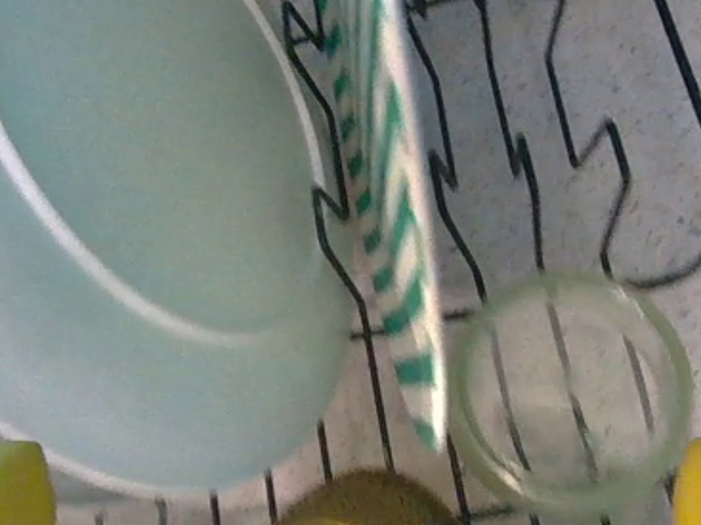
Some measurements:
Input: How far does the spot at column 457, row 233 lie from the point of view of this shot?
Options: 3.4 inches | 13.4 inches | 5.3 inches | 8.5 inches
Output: 13.4 inches
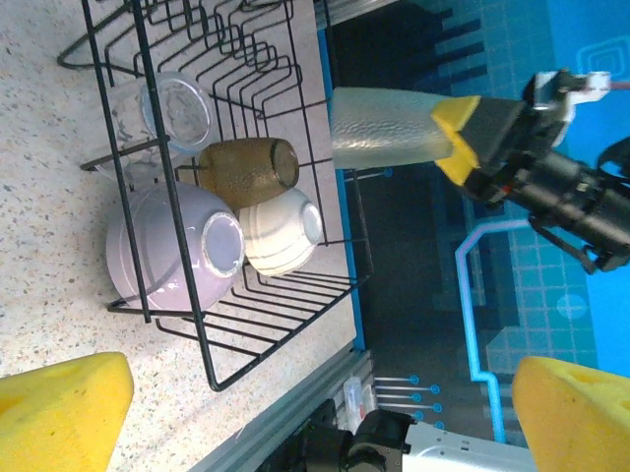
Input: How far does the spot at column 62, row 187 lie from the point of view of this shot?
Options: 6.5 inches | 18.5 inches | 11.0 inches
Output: 11.0 inches
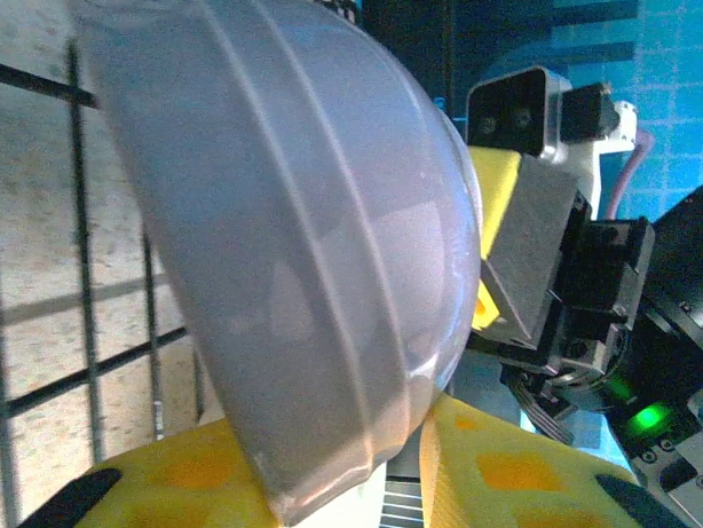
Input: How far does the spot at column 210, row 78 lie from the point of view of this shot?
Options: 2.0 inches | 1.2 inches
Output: 2.0 inches
